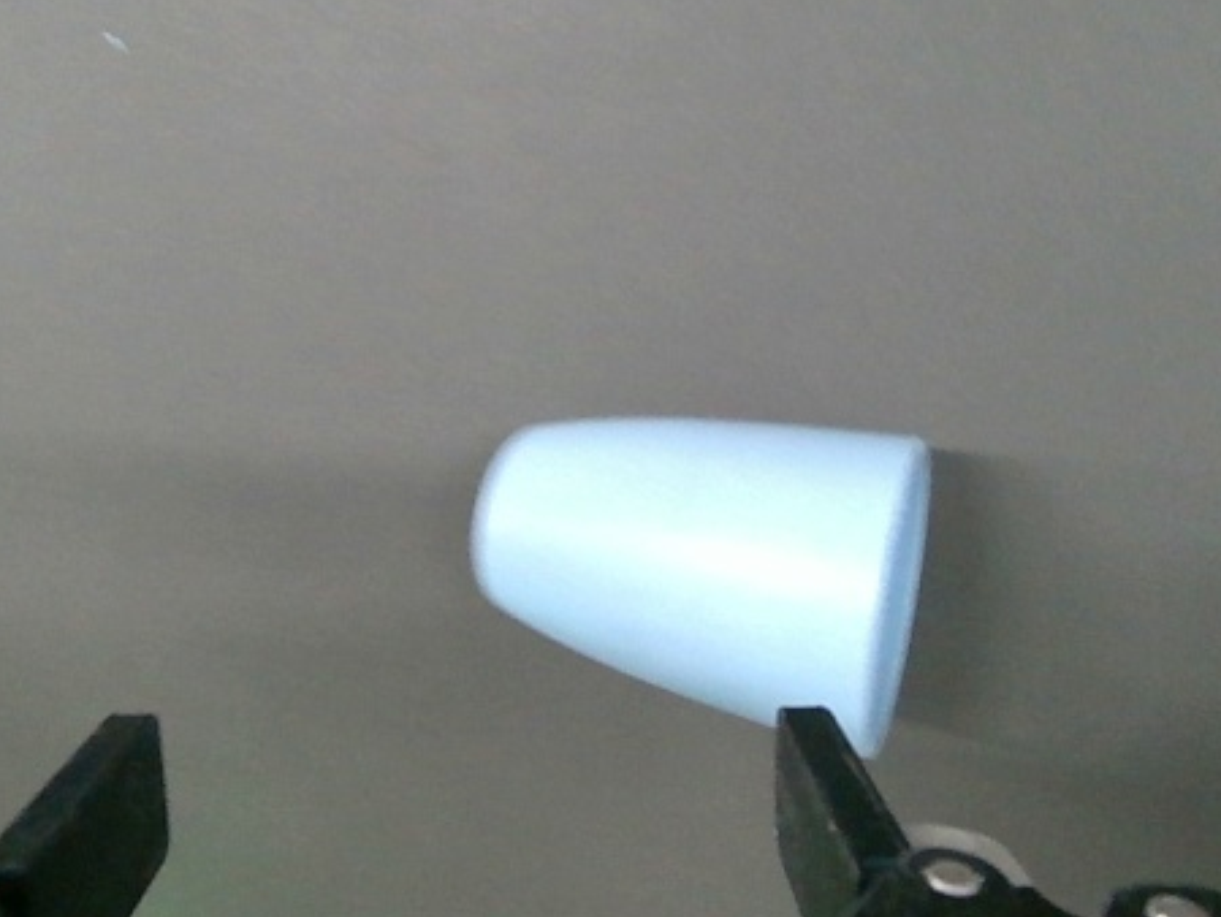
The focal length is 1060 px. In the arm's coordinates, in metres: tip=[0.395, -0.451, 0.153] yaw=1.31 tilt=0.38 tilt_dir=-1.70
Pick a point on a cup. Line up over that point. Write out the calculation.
Cup: pixel (709, 584)
Going straight down, the gripper lands at: (645, 588)
Error right in the picture ≈ 0.016 m
Error up in the picture ≈ 0.004 m
Picture right, in the arm's axes = (cos(yaw), sin(yaw)) = (cos(1.31), sin(1.31)) = (0.258, 0.966)
Picture up, in the arm's axes = (-sin(yaw), cos(yaw)) = (-0.966, 0.258)
Move = error right × picture right + error up × picture up = 0.016 × (0.258, 0.966) + 0.004 × (-0.966, 0.258) = (0.000, 0.016) m
Target = tip + move = (0.395, -0.451) + (0.000, 0.016) = (0.395, -0.435) m
Distance to move = √(0.000² + 0.016²) = 0.016 m
Already lined up (within 0.02 m)? 0.016 < 0.02, so yes
